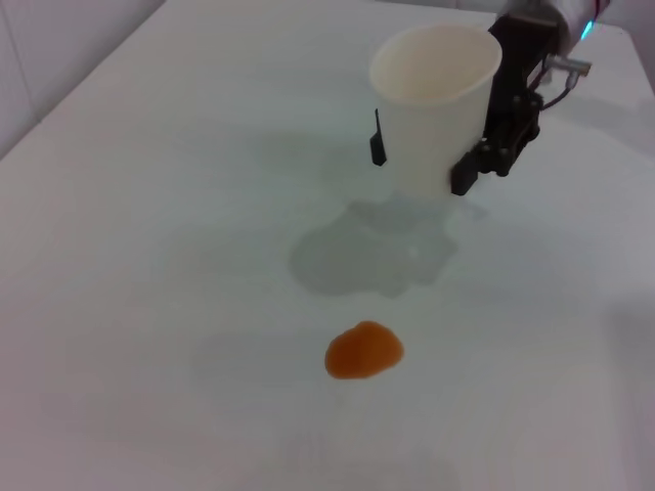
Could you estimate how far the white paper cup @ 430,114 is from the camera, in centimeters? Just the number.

33.6

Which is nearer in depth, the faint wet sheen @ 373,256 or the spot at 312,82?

faint wet sheen @ 373,256

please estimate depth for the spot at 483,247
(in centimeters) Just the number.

48.6

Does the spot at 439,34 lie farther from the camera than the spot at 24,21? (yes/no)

no

